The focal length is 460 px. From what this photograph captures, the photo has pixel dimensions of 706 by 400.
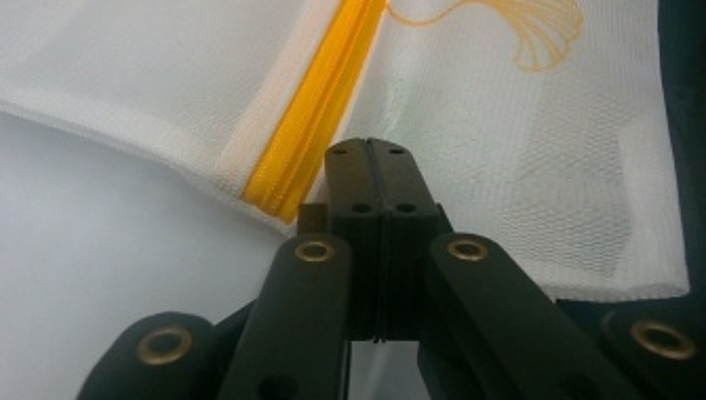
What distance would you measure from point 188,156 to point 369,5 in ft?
0.224

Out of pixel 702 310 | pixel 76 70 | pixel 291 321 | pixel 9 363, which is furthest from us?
pixel 702 310

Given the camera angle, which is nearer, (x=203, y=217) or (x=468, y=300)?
(x=468, y=300)

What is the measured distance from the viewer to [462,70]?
0.421 feet

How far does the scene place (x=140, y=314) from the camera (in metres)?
0.098

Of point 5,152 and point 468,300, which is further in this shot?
point 5,152

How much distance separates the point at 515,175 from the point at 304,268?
69 millimetres

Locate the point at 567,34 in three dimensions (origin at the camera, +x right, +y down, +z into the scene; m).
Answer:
(0.064, -0.049, 0.137)

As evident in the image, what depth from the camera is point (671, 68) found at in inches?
8.54

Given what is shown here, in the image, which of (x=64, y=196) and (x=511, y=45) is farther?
(x=511, y=45)

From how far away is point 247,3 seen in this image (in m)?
0.128

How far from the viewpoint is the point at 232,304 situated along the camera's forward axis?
10.0 centimetres

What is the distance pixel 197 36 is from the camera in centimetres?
12.2

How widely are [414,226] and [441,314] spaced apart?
1.6cm

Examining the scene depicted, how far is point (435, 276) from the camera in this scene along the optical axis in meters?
0.070

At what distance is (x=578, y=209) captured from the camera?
11.3 centimetres

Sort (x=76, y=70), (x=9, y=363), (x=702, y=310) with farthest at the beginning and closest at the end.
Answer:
1. (x=702, y=310)
2. (x=76, y=70)
3. (x=9, y=363)

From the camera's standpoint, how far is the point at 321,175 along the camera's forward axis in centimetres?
10.0

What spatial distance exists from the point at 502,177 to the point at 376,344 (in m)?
0.054

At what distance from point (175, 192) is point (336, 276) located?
62 millimetres

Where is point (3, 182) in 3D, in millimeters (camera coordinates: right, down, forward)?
(-89, -5, 112)

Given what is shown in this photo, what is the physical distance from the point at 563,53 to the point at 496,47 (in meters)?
0.020

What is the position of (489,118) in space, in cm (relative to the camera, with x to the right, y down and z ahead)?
(3.6, -2.2, 12.3)
